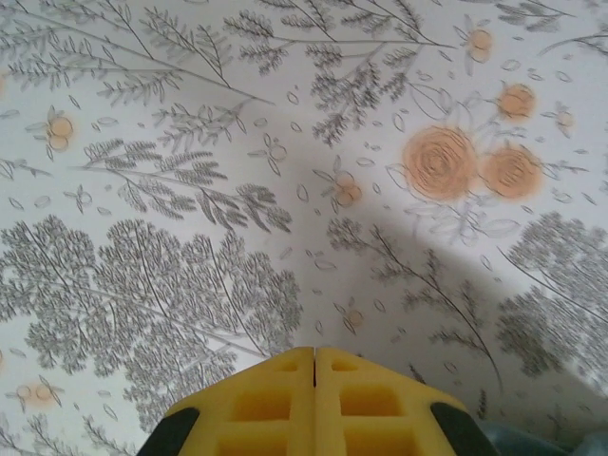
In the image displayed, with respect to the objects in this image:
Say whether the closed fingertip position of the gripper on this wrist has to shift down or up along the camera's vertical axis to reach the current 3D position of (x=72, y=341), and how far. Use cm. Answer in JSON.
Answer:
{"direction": "down", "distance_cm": 2.1}

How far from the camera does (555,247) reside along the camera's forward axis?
20.3cm

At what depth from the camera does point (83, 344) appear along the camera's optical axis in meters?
0.182

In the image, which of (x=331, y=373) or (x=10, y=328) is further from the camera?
(x=10, y=328)

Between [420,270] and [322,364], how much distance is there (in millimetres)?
129

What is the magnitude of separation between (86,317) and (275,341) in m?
0.094

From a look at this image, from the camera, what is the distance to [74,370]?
0.595 ft

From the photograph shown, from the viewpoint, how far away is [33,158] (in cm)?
18.0

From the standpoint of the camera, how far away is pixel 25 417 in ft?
0.588

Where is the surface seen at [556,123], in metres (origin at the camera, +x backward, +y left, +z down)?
(-0.203, -0.138, -0.058)

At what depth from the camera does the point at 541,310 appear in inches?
7.96

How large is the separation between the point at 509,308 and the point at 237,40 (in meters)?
0.202

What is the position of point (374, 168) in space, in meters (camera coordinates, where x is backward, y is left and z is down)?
(-0.194, -0.035, -0.031)

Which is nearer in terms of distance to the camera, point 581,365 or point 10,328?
point 10,328

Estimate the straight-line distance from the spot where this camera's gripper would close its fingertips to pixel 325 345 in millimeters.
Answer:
102

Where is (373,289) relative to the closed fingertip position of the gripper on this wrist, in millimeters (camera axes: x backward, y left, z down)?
(-100, -33, -3)

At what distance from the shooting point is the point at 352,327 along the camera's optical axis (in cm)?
19.3

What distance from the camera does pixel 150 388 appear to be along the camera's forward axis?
18.4 cm

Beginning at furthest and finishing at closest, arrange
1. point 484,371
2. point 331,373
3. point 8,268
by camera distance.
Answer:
point 484,371
point 8,268
point 331,373

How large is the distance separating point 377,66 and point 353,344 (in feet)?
0.480

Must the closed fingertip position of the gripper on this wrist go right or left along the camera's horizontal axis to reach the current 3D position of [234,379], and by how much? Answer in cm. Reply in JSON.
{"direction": "left", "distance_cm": 1.7}

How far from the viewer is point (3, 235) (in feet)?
0.585

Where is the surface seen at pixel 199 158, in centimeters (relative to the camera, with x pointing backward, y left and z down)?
(-18.6, 5.4, -3.6)

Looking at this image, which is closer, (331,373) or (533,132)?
(331,373)

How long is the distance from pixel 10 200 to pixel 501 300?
0.842 ft

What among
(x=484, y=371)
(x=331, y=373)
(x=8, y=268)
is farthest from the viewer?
(x=484, y=371)

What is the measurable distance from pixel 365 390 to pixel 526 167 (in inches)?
7.15
